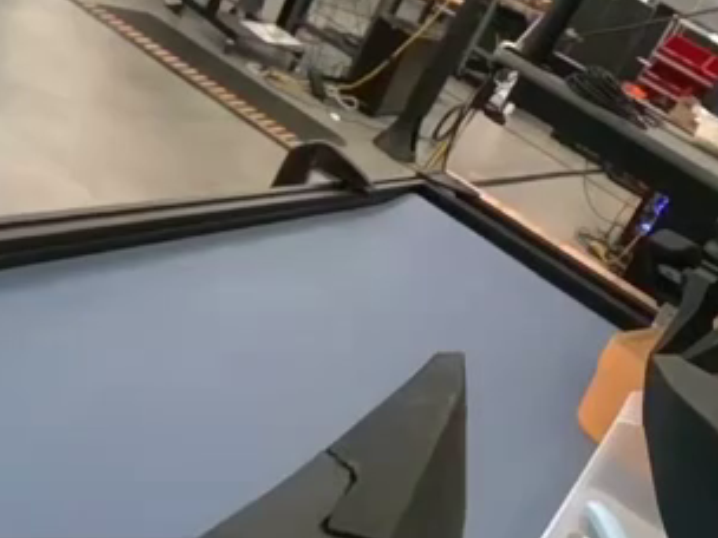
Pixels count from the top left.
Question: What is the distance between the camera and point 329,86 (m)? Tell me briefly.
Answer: 3.40 m or so.

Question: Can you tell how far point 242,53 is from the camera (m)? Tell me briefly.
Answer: I'd estimate 3.46 m.

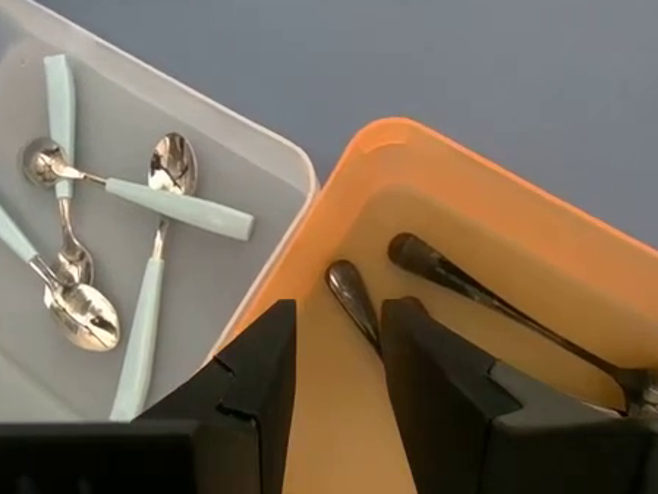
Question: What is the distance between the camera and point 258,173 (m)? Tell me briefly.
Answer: 0.26 m or so.

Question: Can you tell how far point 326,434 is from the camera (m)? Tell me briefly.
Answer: I'd estimate 0.23 m.

